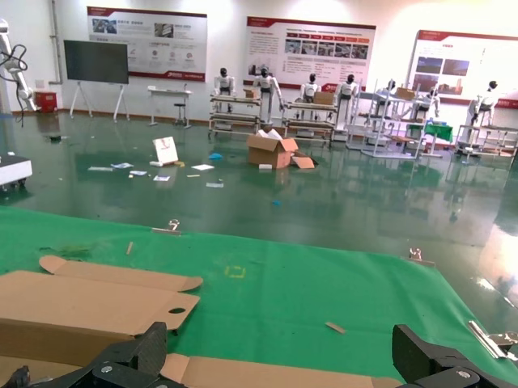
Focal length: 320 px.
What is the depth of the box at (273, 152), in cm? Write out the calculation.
Physical size ~ 52.8 cm
Opposite edges: (248, 150), (290, 154)
Size in pixels = sqrt((290 - 248)**2 + (154 - 150)**2) = 42 px
Distance = focal length * physical size / size in pixels = 320 * 52.8 / 42 = 402.3 cm
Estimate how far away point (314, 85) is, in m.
4.50
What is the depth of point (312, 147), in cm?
475.6
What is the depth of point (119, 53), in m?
5.22
